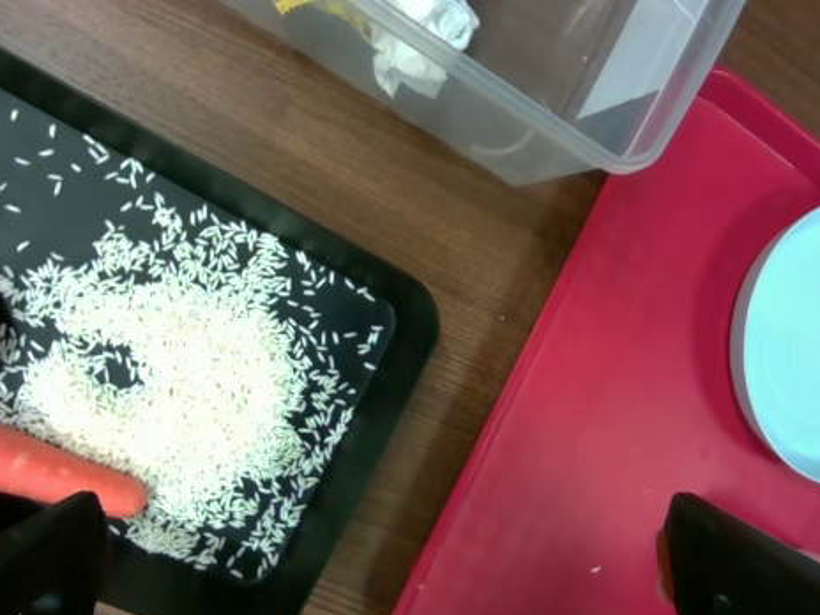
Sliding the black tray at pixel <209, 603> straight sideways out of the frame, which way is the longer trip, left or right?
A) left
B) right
B) right

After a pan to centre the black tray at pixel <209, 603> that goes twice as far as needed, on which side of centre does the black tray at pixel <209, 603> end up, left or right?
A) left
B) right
B) right

